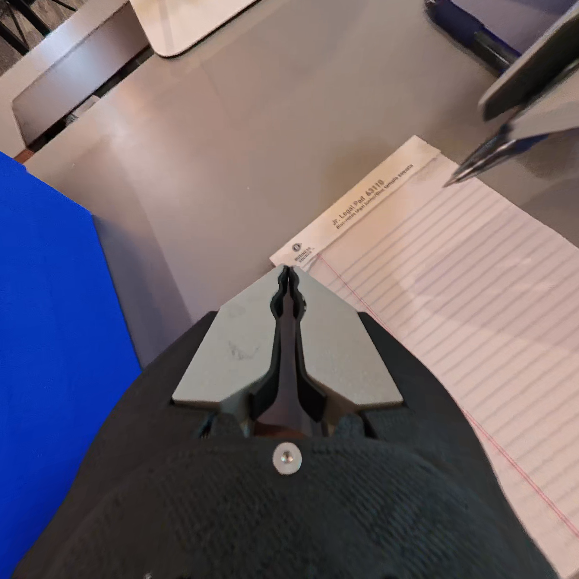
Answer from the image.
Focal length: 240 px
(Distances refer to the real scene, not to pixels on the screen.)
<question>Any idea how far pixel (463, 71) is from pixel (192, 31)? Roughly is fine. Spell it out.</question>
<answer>twenty-six centimetres</answer>
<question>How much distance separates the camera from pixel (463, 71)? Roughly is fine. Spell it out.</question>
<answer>seventeen centimetres</answer>
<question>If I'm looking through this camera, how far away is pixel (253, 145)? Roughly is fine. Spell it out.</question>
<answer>twenty centimetres</answer>
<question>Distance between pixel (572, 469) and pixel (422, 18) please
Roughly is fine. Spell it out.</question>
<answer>thirty centimetres</answer>
